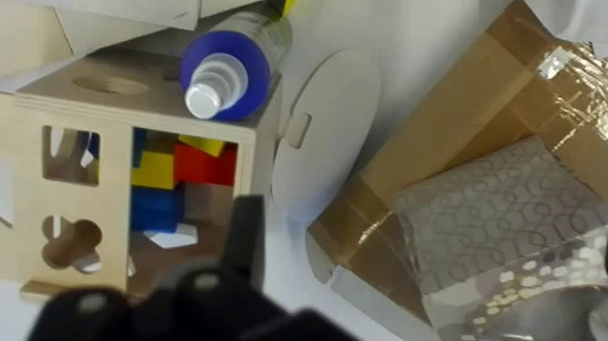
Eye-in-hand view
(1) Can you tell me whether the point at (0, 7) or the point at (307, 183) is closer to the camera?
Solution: the point at (0, 7)
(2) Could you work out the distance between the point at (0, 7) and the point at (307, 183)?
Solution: 26 centimeters
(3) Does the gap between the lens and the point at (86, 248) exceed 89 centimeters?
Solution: nope
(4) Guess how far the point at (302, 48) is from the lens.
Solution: 50 centimeters
